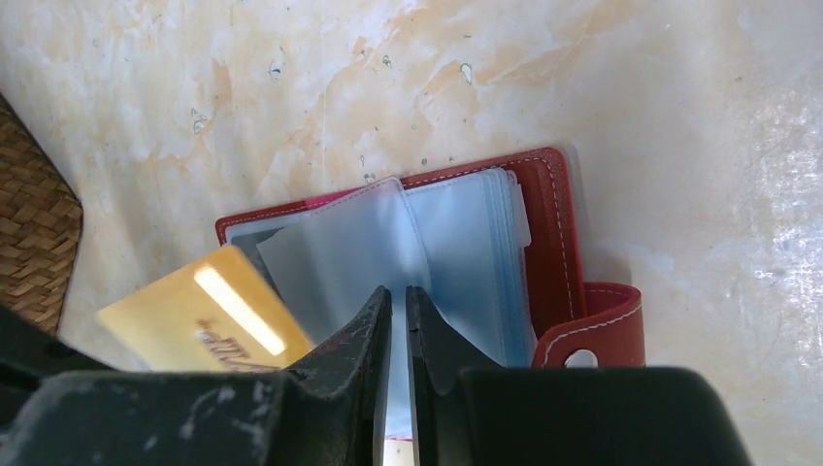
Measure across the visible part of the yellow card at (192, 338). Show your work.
Physical size ≈ 5.1 cm
Opposite edges: (146, 362), (276, 295)
Size in the image = √((276 - 146)² + (362 - 295)²) = 146 px
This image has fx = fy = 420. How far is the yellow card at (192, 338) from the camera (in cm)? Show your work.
Distance from the camera = focal length × physical size / size in the image = 420 × 5.1 / 146 = 14.7 cm
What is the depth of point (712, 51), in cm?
10.0
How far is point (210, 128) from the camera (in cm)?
19.6
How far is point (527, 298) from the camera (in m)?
0.127
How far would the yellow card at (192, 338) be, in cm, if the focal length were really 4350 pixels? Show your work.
Distance from the camera = focal length × physical size / size in the image = 4350 × 5.1 / 146 = 152.0 cm
